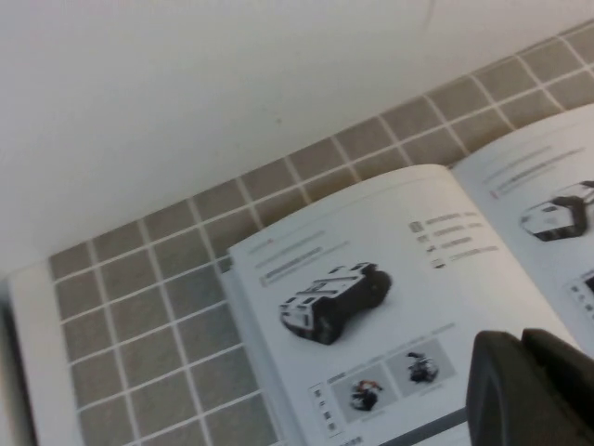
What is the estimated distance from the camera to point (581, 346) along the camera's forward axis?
1.227 ft

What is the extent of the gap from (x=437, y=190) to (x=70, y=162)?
278 millimetres

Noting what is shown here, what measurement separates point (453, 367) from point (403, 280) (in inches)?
2.72

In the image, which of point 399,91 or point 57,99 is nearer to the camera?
point 57,99

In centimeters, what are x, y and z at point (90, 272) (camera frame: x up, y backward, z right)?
(-3.7, -49.5, -17.8)

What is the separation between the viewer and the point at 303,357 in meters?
0.411

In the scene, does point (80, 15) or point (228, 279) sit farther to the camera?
point (228, 279)

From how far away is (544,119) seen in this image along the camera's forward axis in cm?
46.8

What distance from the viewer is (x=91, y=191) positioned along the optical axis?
459 millimetres

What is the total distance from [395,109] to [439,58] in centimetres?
5.8

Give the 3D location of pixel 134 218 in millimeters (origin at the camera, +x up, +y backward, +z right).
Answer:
(11, -514, -146)

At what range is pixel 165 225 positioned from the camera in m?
0.508

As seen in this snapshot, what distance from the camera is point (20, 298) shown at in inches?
19.38

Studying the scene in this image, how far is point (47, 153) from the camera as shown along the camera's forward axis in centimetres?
40.2

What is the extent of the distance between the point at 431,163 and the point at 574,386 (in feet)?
1.374

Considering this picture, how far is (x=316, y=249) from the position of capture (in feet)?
1.430

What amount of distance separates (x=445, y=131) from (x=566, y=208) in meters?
0.132

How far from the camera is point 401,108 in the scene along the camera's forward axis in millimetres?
530

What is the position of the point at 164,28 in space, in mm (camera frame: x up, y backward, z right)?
(126, -351, -80)

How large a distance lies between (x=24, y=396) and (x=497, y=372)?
47.3 centimetres
